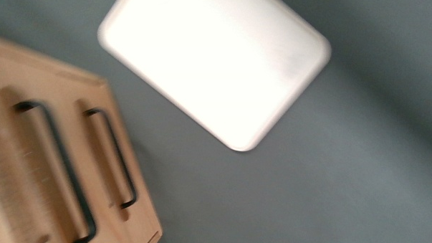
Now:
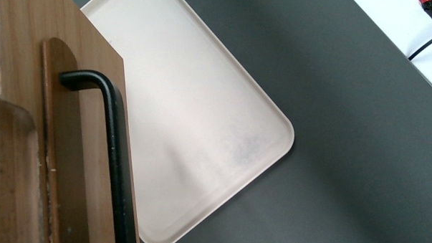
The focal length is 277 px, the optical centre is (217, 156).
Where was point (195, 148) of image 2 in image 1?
[248, 72]
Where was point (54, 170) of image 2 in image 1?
moved
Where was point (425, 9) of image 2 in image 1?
out of view
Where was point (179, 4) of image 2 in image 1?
out of view
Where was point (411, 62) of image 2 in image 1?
out of view
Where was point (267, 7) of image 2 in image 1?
out of view
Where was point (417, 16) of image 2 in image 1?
out of view
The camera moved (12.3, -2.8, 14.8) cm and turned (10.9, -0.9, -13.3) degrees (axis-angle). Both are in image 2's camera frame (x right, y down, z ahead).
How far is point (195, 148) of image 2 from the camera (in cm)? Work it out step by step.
Same point in image 1: (248, 72)
Lens distortion: small
Corrected for the turn = (248, 72) rotated by (-10.9, 0.9, 13.3) degrees = (263, 136)
Parallax in x = 263 − 195 = 68 px
Pixels from centre = 263 − 217 = 46 px
Depth = (focal length × move right − pixels from centre × move ahead) ÷ parallax = (277 × 12.3 − 46 × 14.8) ÷ 68 = (3407.1 − 680.8) ÷ 68 = 2726.3 ÷ 68 = 40.1 cm
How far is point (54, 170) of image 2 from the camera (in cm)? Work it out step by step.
Same point in image 1: it moved, so can't triangulate
Estimated depth ≈ 13.9 cm
